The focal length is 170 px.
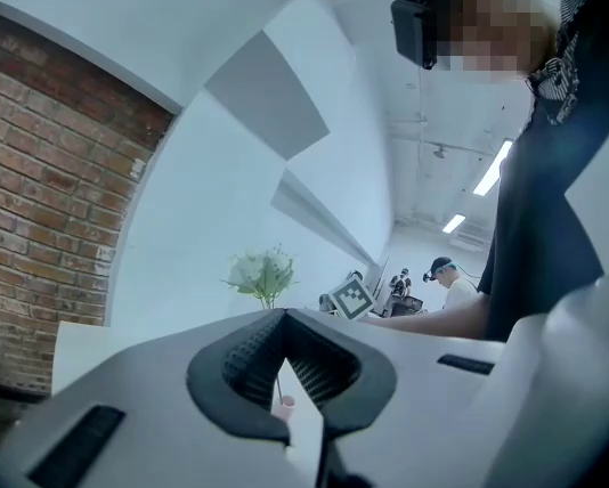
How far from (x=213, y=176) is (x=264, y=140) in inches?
9.01

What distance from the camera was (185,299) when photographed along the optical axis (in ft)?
1.597

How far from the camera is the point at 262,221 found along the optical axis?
0.663 metres

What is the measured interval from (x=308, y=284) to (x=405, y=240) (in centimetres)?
427.4

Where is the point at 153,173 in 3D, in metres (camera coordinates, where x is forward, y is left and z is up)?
(0.305, 0.364, 0.165)

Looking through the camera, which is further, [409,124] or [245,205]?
[409,124]

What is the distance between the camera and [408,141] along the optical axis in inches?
81.97

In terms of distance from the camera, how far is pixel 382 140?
1.892 m

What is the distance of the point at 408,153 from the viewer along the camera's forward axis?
7.606 ft

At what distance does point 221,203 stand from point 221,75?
0.373 metres

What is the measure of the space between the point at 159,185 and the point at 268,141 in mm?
393

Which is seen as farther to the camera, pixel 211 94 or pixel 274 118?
pixel 274 118

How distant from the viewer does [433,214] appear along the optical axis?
13.235 feet

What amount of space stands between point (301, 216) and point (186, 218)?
849mm

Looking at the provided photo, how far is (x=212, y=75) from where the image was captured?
0.941ft

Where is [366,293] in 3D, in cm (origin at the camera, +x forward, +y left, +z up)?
(29.1, -10.7, -8.6)

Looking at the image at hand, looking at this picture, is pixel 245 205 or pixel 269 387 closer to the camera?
pixel 269 387

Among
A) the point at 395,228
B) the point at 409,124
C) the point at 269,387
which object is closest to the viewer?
the point at 269,387

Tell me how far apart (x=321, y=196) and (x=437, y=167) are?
2.673 m

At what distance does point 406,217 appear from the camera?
4.742m

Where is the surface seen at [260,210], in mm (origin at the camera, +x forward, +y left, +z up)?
(634, 167, 128)

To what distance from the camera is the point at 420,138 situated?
1.903 m

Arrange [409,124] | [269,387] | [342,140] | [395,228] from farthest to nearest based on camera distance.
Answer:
[395,228]
[409,124]
[342,140]
[269,387]
